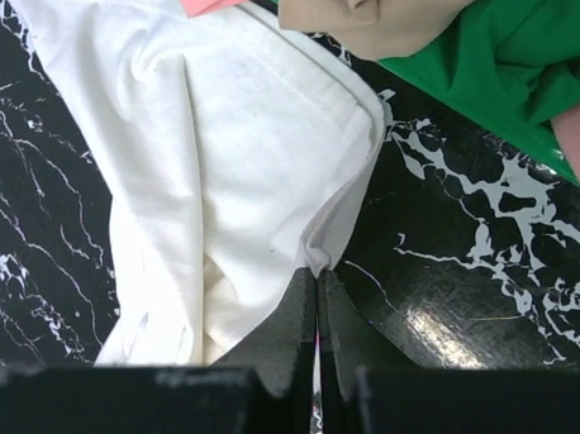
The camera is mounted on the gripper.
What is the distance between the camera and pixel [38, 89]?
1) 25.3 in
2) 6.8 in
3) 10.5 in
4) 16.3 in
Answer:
4
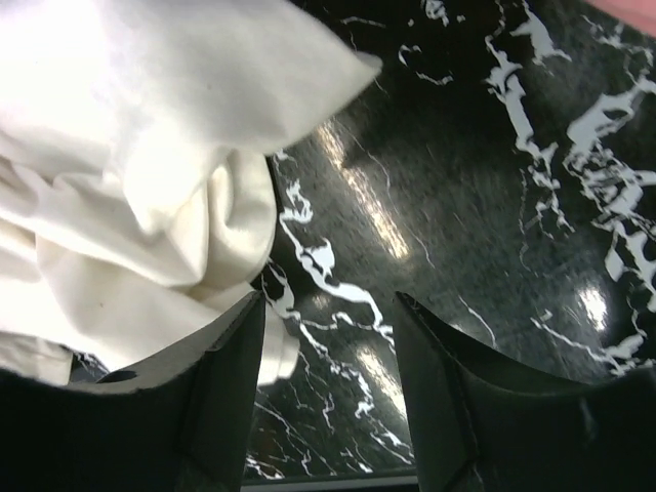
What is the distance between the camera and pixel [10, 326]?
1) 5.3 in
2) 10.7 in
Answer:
2
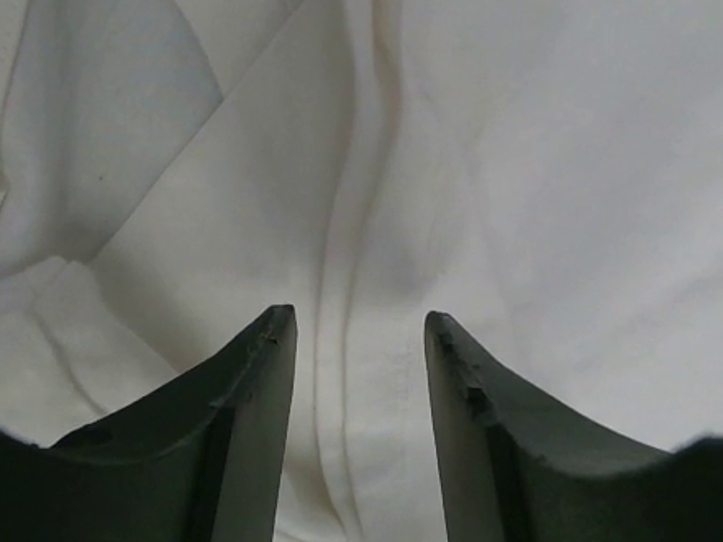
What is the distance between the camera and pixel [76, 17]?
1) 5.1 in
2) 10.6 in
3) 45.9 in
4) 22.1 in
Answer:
1
